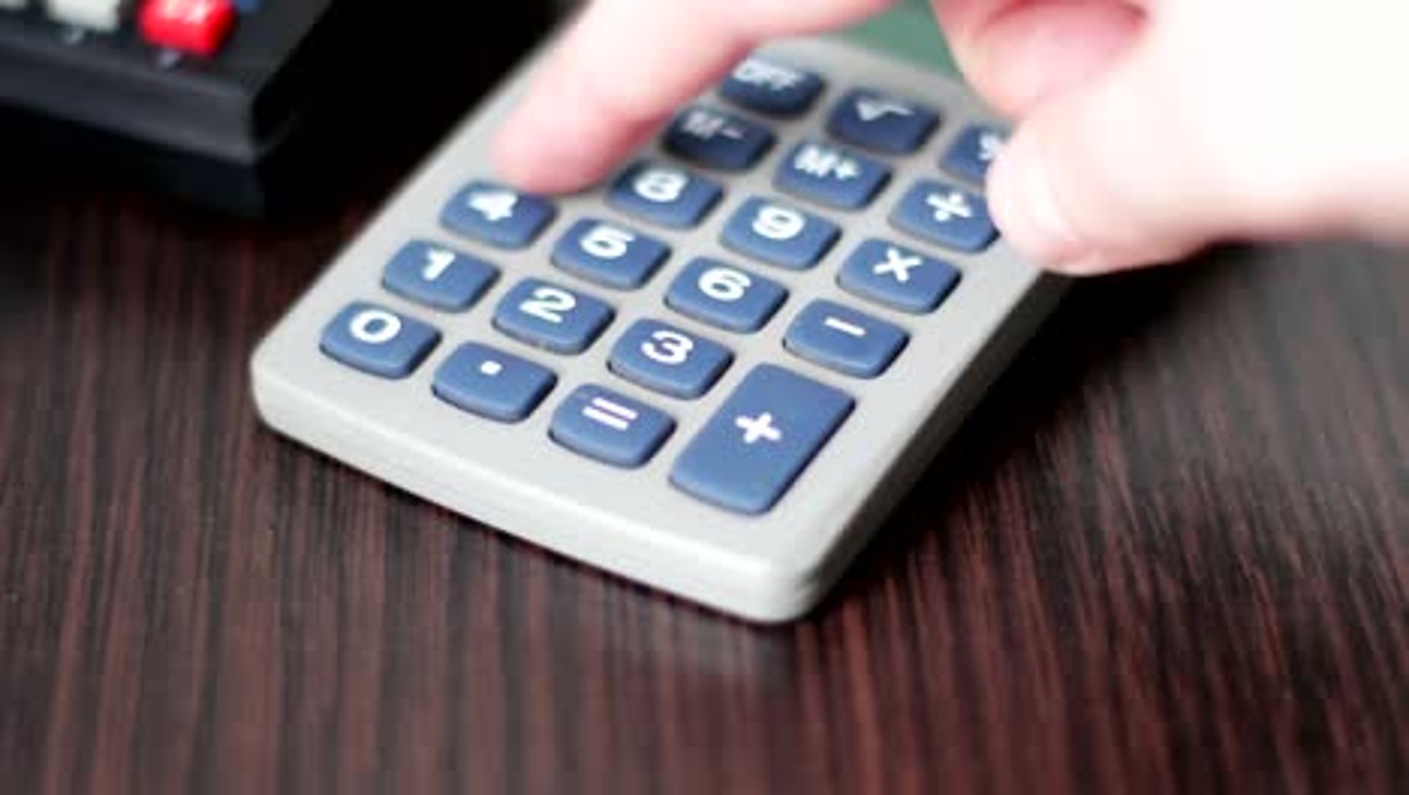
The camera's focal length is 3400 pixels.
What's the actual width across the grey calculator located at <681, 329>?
I'd estimate 6.3 cm.
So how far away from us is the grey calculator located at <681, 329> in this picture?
It's about 36.0 cm away.
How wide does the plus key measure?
The plus key: about 1.1 cm.
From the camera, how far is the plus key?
Maybe 34.5 cm.
